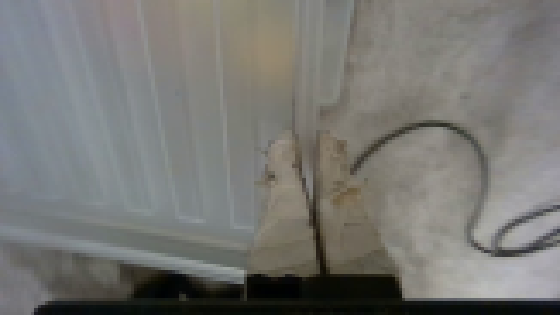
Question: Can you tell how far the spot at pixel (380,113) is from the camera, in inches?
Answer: 15.3

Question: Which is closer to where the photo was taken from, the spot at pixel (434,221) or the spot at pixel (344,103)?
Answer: spot at pixel (344,103)

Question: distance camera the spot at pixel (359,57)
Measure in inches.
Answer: 13.9

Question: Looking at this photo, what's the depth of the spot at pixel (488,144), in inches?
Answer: 16.6

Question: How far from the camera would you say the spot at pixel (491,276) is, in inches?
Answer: 23.1

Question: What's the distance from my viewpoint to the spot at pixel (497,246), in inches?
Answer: 21.6

